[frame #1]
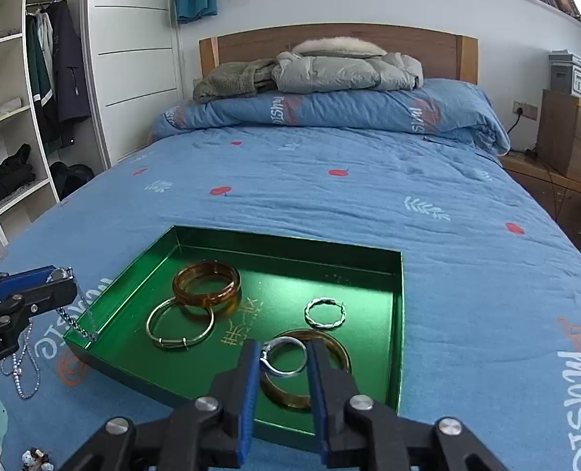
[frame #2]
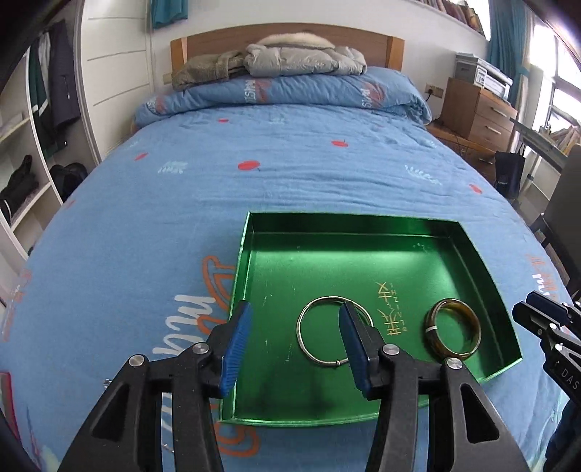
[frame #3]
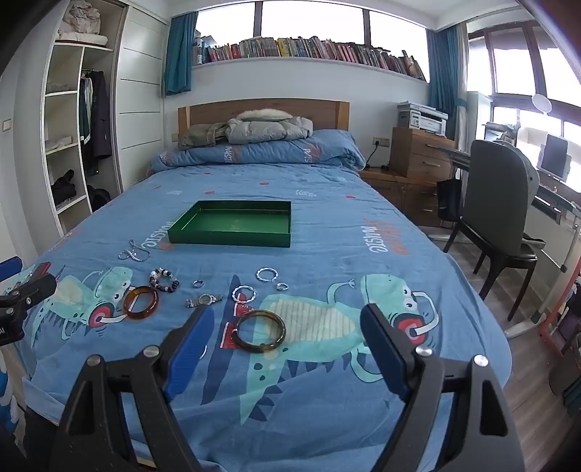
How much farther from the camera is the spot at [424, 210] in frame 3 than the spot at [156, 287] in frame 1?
137.4 centimetres
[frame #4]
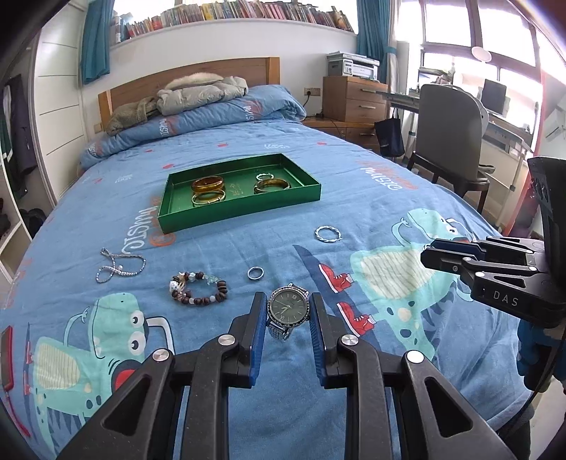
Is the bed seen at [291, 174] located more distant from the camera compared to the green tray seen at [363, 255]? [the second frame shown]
yes
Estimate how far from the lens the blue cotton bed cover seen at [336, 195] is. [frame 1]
52.6 centimetres
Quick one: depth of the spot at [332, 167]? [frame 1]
67.4 centimetres
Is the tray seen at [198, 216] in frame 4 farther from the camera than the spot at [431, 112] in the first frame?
no
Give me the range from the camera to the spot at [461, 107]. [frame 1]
92.8 centimetres
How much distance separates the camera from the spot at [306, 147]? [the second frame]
49.0 centimetres
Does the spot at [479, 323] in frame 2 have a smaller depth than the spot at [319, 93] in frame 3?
yes
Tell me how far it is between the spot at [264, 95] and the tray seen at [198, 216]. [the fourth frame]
128.9 centimetres
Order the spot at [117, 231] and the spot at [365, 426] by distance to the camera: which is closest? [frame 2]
the spot at [365, 426]
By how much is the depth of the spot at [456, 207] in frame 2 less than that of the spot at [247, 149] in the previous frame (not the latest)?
104.0 centimetres
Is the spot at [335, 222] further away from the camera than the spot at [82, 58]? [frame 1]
no
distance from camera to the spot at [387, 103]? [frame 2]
86.4 centimetres
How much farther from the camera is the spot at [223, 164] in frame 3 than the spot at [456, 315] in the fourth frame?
122.1 centimetres
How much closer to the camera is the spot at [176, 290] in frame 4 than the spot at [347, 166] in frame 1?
44.1 centimetres
